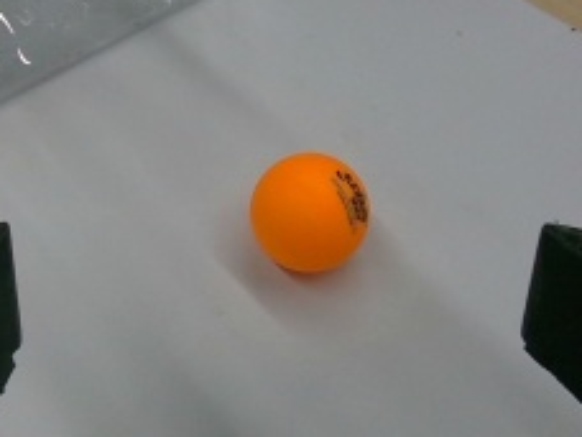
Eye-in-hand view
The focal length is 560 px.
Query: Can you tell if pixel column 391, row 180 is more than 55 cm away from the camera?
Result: No
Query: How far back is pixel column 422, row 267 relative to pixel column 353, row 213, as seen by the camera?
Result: Approx. 3.2 cm
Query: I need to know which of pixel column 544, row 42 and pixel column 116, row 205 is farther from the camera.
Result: Pixel column 544, row 42
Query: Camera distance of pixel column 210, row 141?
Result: Approx. 22.6 cm
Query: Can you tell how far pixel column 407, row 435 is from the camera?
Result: Approx. 17.4 cm
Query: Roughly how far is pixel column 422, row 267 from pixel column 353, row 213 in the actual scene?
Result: Approx. 4.6 cm
